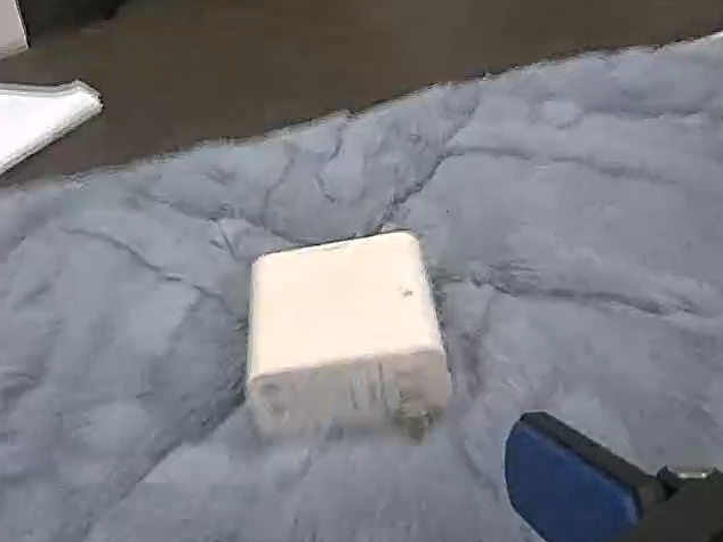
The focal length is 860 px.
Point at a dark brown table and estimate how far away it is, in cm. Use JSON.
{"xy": [360, 37], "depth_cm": 51.9}
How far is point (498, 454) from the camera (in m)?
0.179
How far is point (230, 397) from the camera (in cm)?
22.0
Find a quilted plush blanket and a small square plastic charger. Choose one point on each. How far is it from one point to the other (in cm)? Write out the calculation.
Quilted plush blanket: pixel (645, 242), depth ≈ 23.0 cm
Small square plastic charger: pixel (345, 333), depth ≈ 21.3 cm
Offset across the image ≈ 9.5 cm
Depth offset = 23.0 - 21.3 = 1.7 cm
Distance = √(offset across the image² + depth offset²) = √(9.5² + 1.7²) = 9.7 cm
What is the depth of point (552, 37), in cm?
44.9
